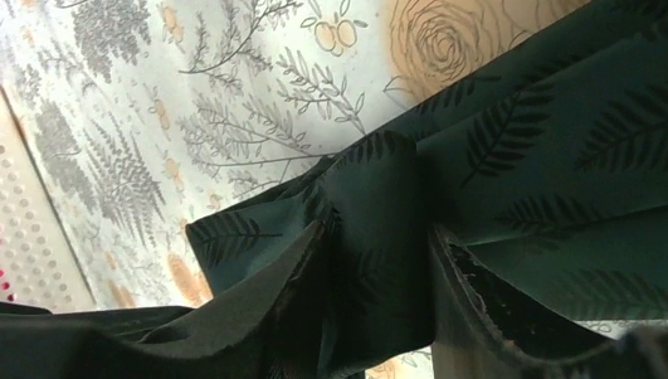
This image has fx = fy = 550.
Q1. Is point (580, 261) less than 9cm away from where the picture was taken?
A1. Nope

Q2. Let me know the depth of point (340, 231).
A2. 13.7cm

Q3. Need the farther of point (393, 375) and point (605, 37) from the camera.
A3. Point (393, 375)

Q4. Depth reading at point (37, 285)?
A4. 61.9cm

Q5. How far from the camera would you say point (381, 242) is?
A5. 13.1cm

